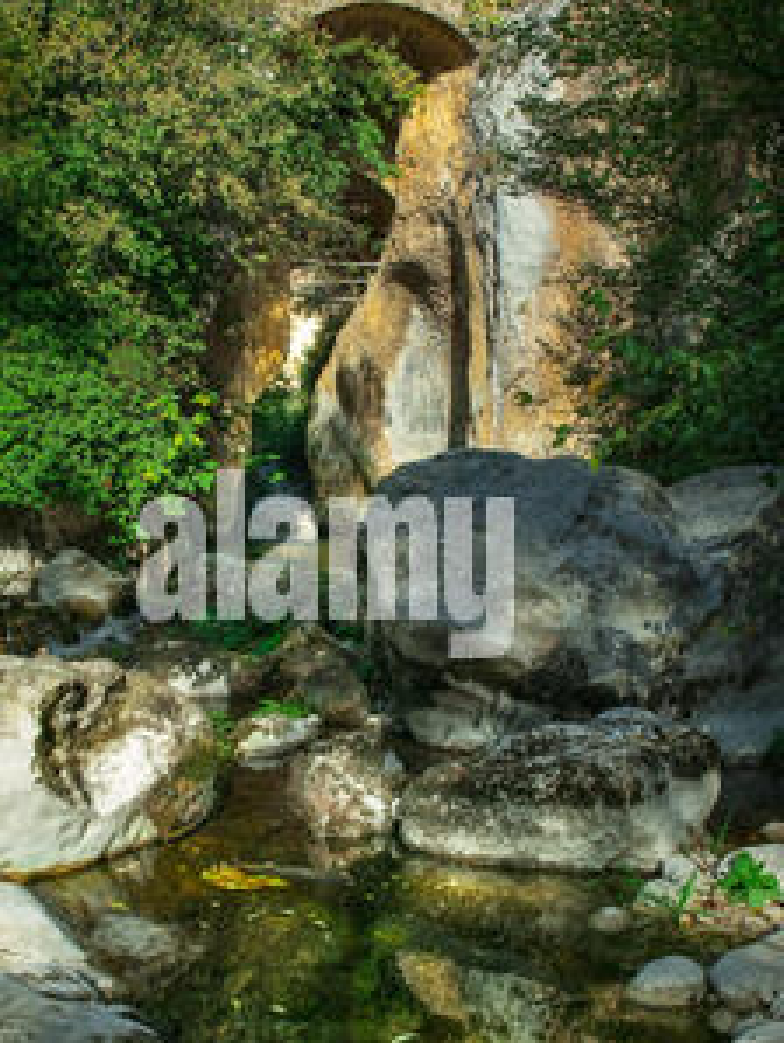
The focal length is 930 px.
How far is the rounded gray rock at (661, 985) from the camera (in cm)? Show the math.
Endpoints: (626, 988), (706, 977)
Actual span ≈ 31.0 cm
Span in pixels = √((706 - 626)² + (988 - 977)²) = 81 px
Depth = focal length · actual span / span in pixels = 930 · 31.0 / 81 = 355.9 cm
